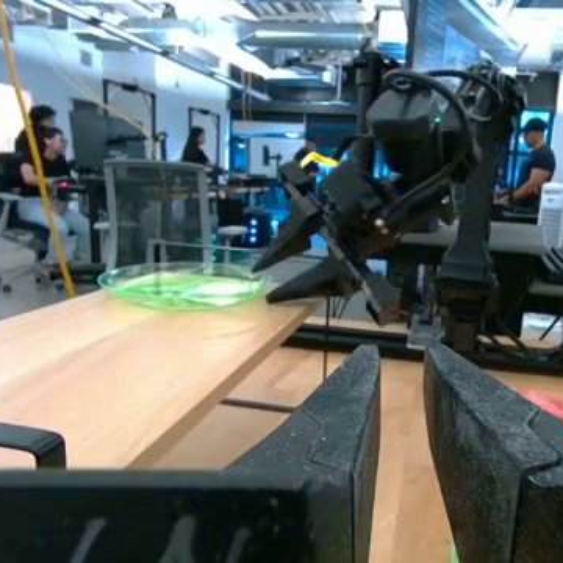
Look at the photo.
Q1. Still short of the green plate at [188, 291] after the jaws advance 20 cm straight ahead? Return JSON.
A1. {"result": true}

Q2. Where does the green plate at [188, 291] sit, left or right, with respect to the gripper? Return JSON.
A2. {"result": "left"}

